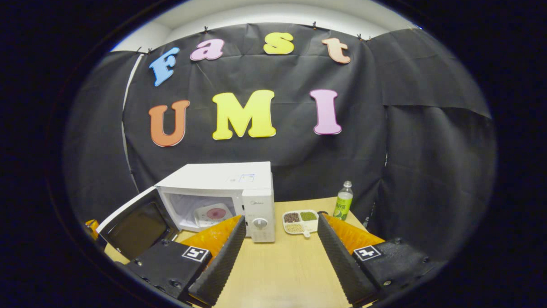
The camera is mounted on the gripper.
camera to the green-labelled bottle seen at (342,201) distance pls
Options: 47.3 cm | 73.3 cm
47.3 cm
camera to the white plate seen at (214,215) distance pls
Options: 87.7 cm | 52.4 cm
52.4 cm
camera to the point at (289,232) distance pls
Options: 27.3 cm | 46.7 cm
46.7 cm
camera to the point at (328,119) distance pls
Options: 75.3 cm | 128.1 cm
75.3 cm
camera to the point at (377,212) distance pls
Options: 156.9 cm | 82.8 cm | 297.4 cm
82.8 cm
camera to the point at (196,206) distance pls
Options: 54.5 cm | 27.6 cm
54.5 cm
